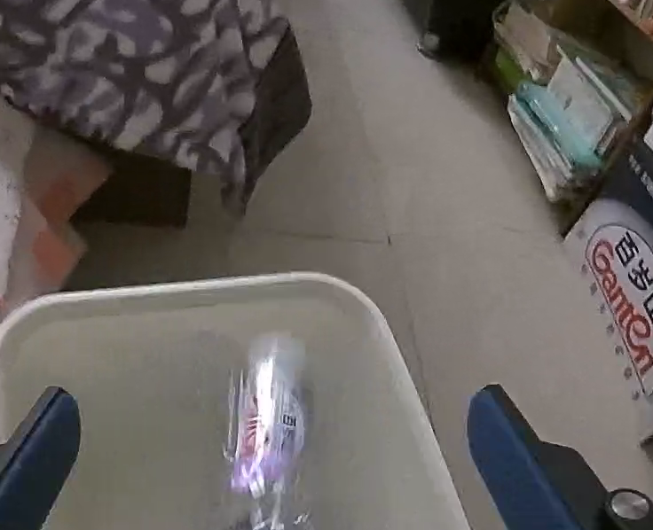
(1) Roughly how far is the spot at (339, 508) from the spot at (555, 482) in the actual scene? Round it. Tell me briefly.
Solution: roughly 33 cm
(2) In this picture, how far from the camera is the spot at (62, 7)? Round it. Tell me briefly.
Solution: About 37 cm from the camera.
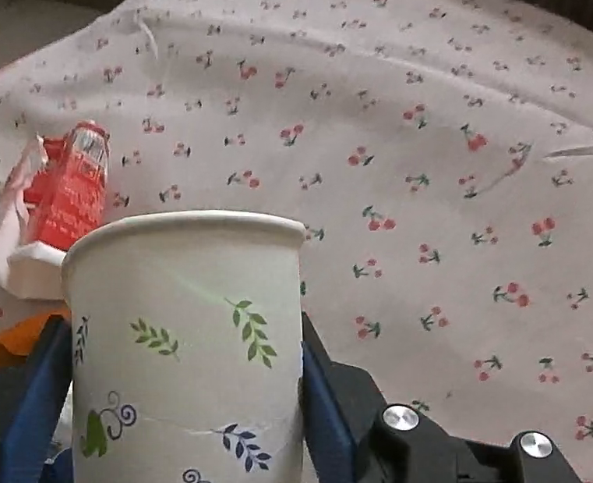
(3) Roughly how far is the spot at (348, 151) from the leaf-print paper cup at (185, 394) in the actual scene? Round it. Tell me briefly.
Solution: roughly 20 cm
(4) In this picture, how far from the camera is the leaf-print paper cup at (185, 394)? Round it. Tell me briefly.
Solution: About 9 cm from the camera.
